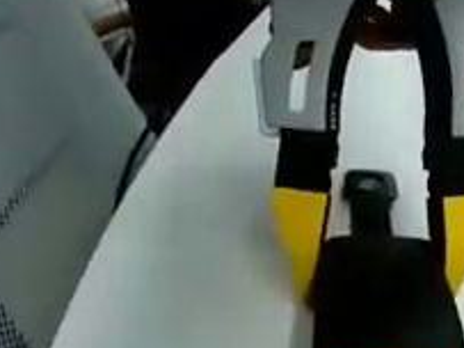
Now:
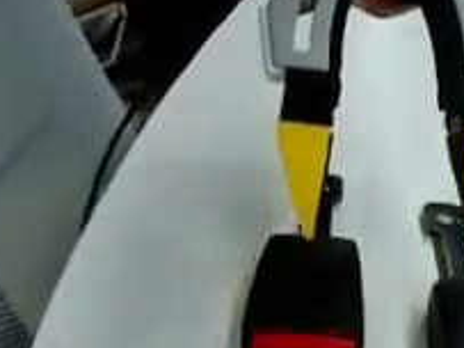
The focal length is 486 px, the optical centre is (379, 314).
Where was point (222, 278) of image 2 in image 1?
[273, 293]
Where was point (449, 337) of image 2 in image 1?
out of view
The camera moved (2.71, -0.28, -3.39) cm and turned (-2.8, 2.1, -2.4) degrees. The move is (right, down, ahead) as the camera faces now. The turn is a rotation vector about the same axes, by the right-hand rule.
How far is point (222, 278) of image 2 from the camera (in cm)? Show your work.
Same point in image 1: (273, 293)
Lens distortion: too large to triangulate
Depth by eye: about 23.9 cm
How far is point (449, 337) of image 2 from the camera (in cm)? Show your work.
Same point in image 1: out of view, so can't triangulate
Depth by eye: about 19.6 cm
